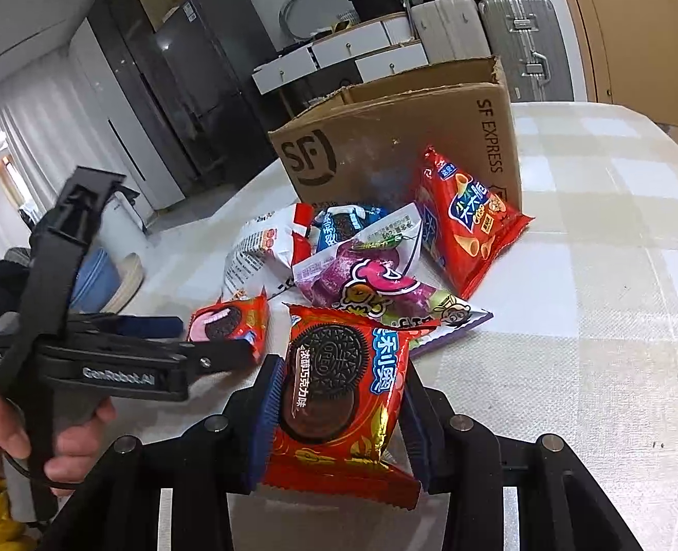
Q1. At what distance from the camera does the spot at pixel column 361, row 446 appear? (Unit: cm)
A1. 9.1 centimetres

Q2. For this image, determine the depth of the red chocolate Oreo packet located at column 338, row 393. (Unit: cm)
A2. 10.2 centimetres

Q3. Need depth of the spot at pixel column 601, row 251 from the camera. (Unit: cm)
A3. 16.2 centimetres

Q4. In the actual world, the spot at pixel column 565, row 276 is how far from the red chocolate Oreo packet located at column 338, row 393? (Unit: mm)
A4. 160 millimetres

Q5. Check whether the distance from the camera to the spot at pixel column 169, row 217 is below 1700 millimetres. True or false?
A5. false

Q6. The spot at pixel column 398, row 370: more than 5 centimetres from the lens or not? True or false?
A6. true

